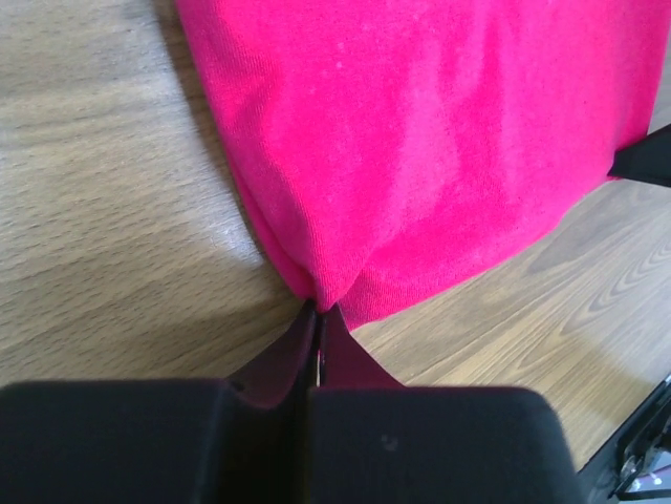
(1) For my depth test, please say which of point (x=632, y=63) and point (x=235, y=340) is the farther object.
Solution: Of point (x=632, y=63) and point (x=235, y=340), the one sitting further away is point (x=632, y=63).
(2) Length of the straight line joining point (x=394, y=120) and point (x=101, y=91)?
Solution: The 3D distance between point (x=394, y=120) and point (x=101, y=91) comes to 8.9 cm.
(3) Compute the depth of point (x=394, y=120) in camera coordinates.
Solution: The camera sees point (x=394, y=120) at a depth of 14.3 cm.
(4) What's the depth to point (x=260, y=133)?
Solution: In this image, the depth of point (x=260, y=133) is roughly 11.6 cm.
